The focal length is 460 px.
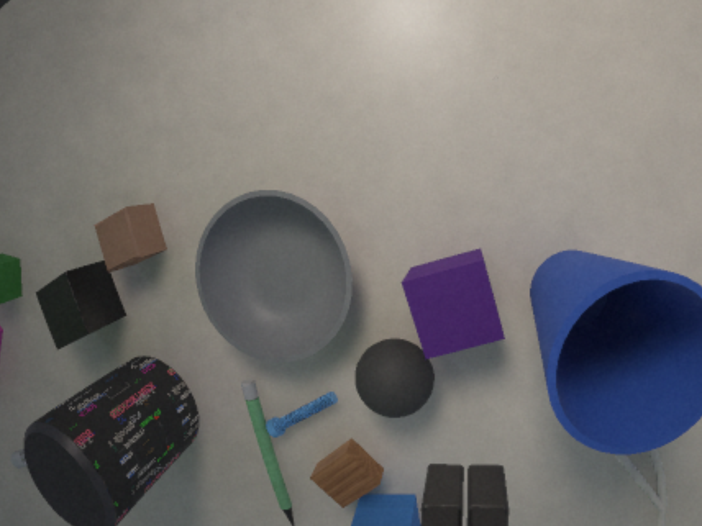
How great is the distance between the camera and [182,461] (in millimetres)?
316

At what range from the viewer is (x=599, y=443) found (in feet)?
0.42

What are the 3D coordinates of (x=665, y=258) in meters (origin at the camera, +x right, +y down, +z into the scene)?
(0.173, -0.005, 0.211)

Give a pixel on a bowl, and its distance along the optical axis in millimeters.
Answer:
(273,276), 264 millimeters

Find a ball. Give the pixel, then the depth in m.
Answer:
(394,377), 0.218 m

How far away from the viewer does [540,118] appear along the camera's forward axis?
0.715 ft

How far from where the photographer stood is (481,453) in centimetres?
25.7

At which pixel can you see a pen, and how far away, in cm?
(266, 448), 28.3 cm

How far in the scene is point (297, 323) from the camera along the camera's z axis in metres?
0.26

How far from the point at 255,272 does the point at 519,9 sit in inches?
8.22

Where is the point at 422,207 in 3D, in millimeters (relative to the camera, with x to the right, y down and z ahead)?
(37, -30, 241)

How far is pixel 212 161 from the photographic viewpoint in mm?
267

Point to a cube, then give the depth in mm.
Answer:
(453, 303), 206 mm

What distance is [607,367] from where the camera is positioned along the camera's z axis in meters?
0.18

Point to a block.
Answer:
(346, 474)

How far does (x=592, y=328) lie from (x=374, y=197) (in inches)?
5.44

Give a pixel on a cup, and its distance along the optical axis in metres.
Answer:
(627, 349), 0.179 metres

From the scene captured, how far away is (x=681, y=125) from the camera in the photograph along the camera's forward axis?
0.20 meters
